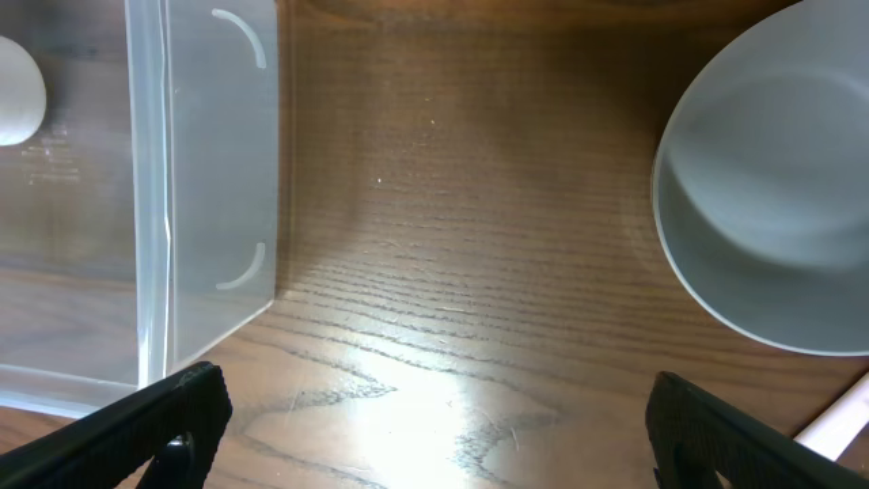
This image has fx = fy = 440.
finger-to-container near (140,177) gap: 0.213 m.
